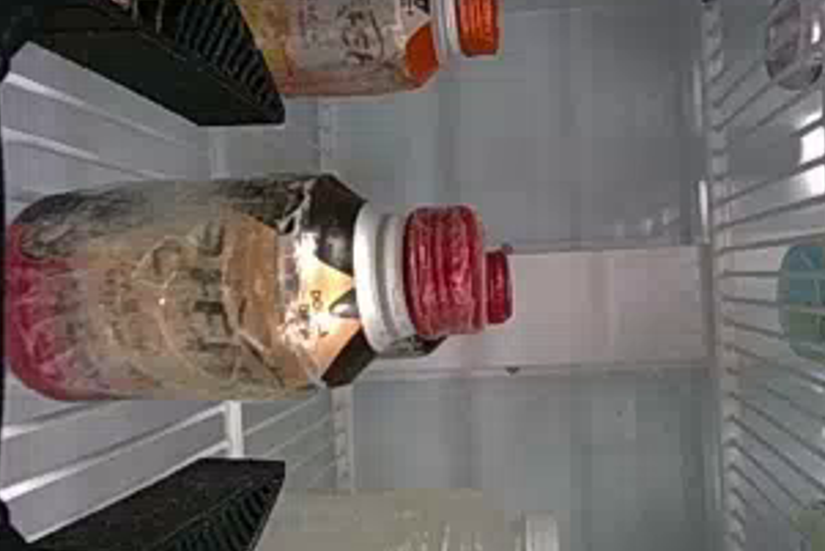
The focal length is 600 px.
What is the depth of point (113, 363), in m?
0.151
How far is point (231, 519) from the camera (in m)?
0.141
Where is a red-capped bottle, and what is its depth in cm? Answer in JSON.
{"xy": [187, 291], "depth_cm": 14.4}
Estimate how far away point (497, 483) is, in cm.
45.7
